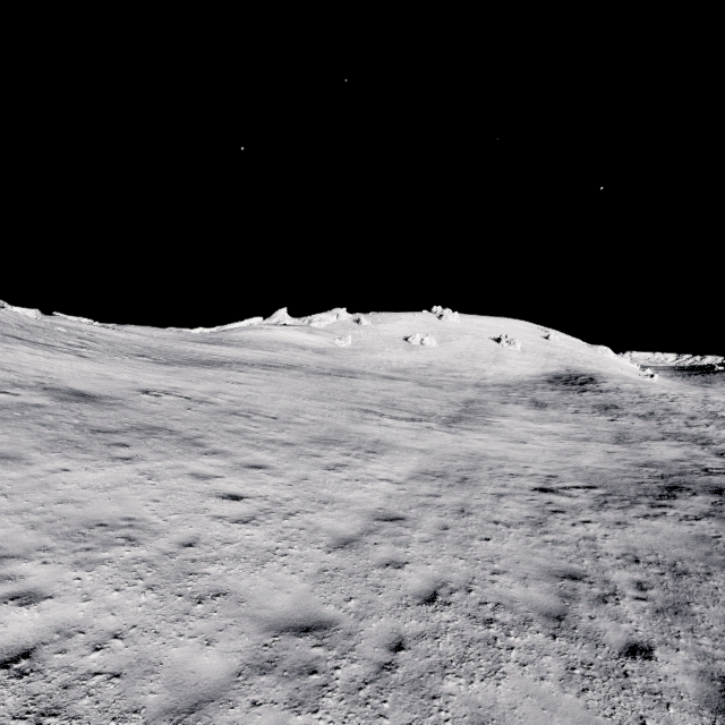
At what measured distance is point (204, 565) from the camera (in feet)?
20.9

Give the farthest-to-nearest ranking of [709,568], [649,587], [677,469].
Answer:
1. [677,469]
2. [709,568]
3. [649,587]

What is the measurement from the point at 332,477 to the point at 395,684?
6644 mm

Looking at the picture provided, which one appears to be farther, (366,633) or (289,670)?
(366,633)

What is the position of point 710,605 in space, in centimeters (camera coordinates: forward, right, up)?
(720, 692, -483)

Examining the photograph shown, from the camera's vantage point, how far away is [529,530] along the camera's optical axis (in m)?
9.62

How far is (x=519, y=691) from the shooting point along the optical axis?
15.8 ft

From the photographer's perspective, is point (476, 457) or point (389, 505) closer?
point (389, 505)

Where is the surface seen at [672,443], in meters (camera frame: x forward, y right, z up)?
(22.80, 19.48, -5.09)

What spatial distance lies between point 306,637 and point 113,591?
2.98m

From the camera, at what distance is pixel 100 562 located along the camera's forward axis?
5977mm

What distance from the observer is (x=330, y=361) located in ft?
173

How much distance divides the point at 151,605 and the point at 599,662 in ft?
22.3

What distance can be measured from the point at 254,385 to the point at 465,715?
64.4 ft

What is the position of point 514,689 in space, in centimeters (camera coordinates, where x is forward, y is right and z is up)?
(485, 204, -437)

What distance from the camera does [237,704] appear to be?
13.7ft

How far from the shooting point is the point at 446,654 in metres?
5.29

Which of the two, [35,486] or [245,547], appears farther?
[35,486]

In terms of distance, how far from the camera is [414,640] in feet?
17.9

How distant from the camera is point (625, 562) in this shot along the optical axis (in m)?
8.61

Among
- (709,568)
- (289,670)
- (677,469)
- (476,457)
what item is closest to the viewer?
(289,670)

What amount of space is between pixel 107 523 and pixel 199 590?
265 centimetres

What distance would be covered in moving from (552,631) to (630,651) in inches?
45.5
